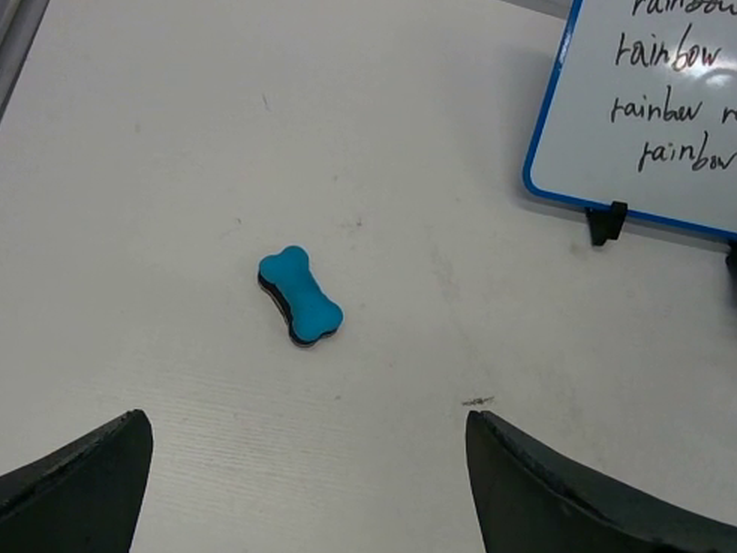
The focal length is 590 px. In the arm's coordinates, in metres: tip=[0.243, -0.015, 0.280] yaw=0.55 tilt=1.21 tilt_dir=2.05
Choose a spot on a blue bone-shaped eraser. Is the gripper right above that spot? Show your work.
Blue bone-shaped eraser: at (310, 313)
Spot straight below the gripper: (254, 502)
Offset right in the picture: about 0.032 m
Offset up in the picture: about 0.132 m
Picture right, in the arm's axes = (cos(yaw), sin(yaw)) = (cos(0.55), sin(0.55)) = (0.853, 0.523)
Picture up, in the arm's axes = (-sin(yaw), cos(yaw)) = (-0.523, 0.853)
Move = offset right * picture right + offset up * picture up = 0.032 * (0.853, 0.523) + 0.132 * (-0.523, 0.853) = (-0.042, 0.129) m
New position = tip + move = (0.243, -0.015) + (-0.042, 0.129) = (0.201, 0.114) m
Length of the move = sqrt((-0.042)^2 + 0.129^2) = 0.136 m
Lined up (within 0.02 m)? 0.136 >= 0.02, so no
